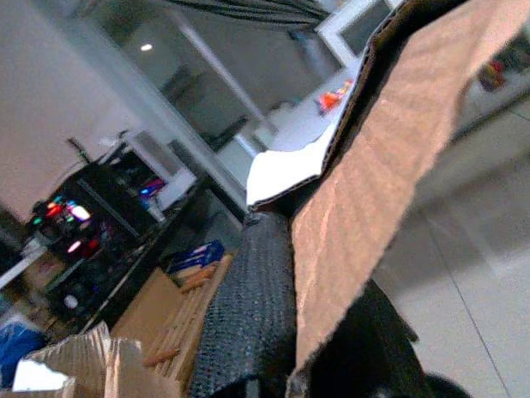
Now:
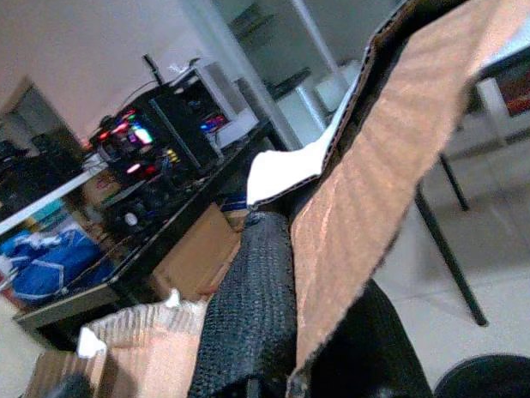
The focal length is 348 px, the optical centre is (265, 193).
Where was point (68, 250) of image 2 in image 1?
[6, 347]
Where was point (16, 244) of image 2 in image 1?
out of view
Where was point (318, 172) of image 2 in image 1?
on the gripper
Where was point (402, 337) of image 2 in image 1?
on the gripper
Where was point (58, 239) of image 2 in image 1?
out of view
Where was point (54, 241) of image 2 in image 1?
out of view
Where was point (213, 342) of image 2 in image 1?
on the gripper
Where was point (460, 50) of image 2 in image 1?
on the gripper
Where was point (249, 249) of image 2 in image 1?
on the gripper
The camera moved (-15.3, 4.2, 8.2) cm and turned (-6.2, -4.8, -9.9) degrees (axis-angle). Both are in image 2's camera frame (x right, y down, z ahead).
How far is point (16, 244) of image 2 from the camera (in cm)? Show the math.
Same point in image 1: out of view, so can't triangulate
Depth ~ 124.3 cm
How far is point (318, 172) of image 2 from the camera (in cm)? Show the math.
Same point in image 1: it moves with the camera, so can't triangulate
Depth ~ 7.4 cm
